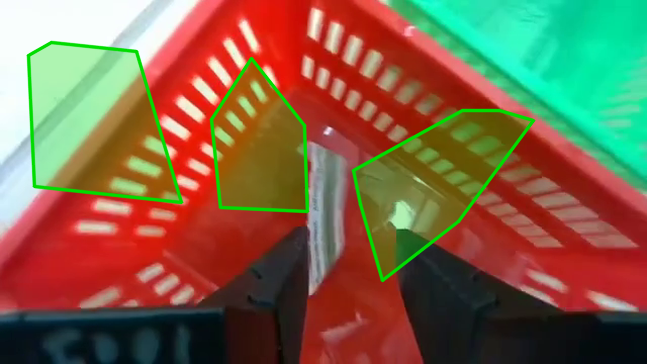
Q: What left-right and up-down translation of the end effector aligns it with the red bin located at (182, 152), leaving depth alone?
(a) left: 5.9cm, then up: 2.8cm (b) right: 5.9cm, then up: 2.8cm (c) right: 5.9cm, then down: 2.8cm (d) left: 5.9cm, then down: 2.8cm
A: a
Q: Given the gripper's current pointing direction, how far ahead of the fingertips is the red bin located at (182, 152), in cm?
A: 1.0cm
